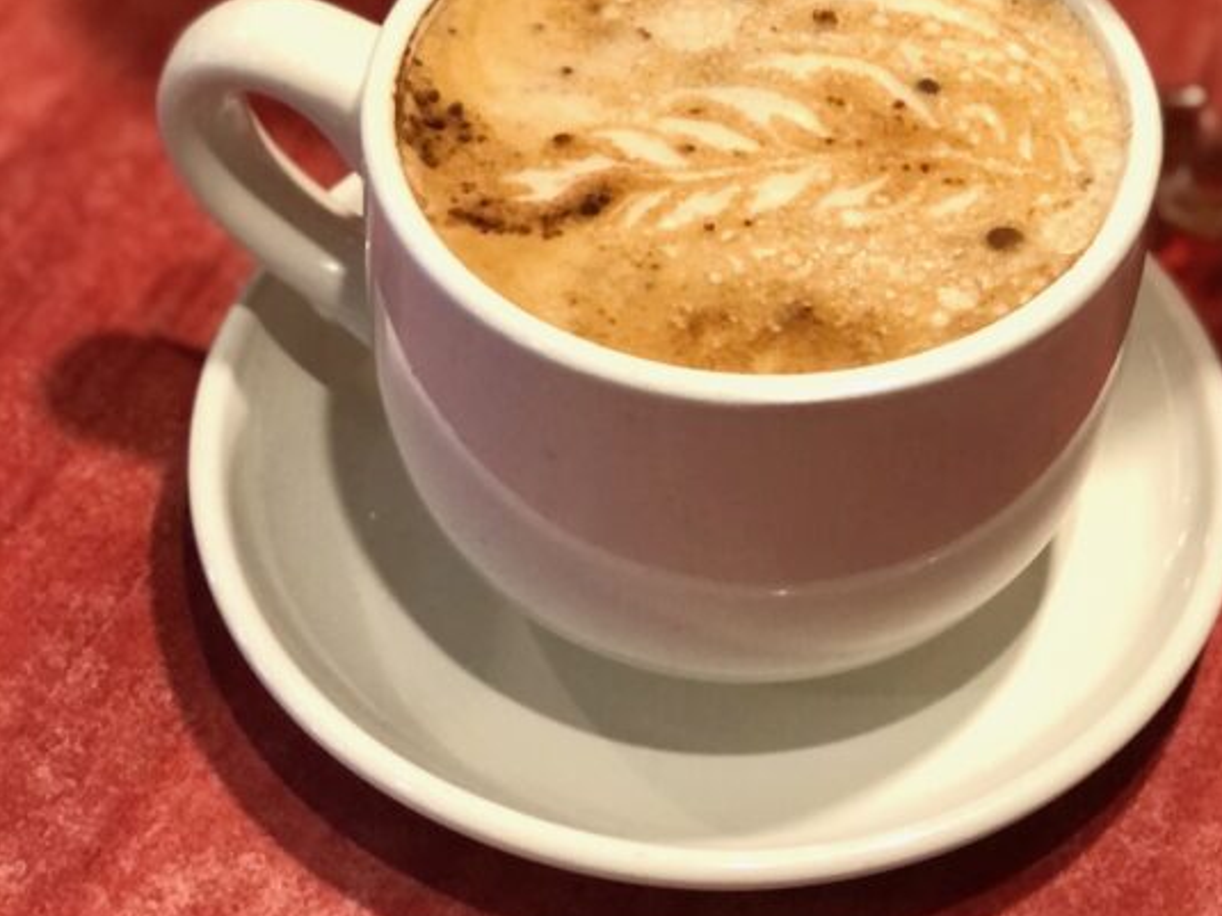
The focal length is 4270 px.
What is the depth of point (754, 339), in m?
0.572
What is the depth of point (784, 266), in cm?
58.4
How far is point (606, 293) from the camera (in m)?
0.576
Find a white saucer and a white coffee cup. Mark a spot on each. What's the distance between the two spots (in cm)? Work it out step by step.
White saucer: pixel (658, 736), depth ~ 60.2 cm
White coffee cup: pixel (658, 439), depth ~ 56.1 cm
Difference across the image ~ 4.7 cm
Depth difference = 60.2 - 56.1 = 4.1 cm
Straight-line distance = sqrt(difference across the image**2 + depth difference**2) = sqrt(4.7**2 + 4.1**2) = 6.2 cm
